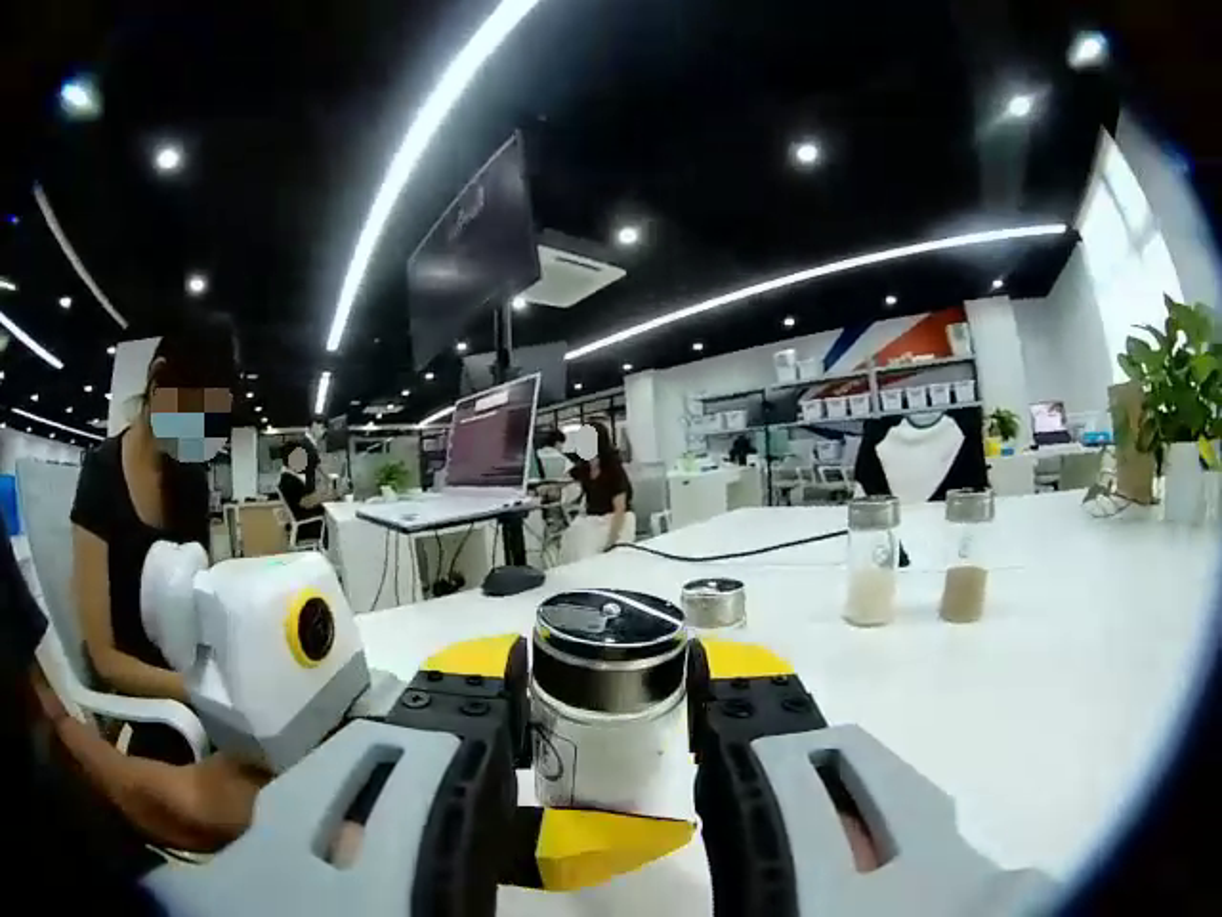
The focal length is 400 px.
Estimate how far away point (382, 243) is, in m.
2.56
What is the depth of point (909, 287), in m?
3.68
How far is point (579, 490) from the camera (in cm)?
286.8
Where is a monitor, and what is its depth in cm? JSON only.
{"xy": [493, 432], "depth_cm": 82.6}
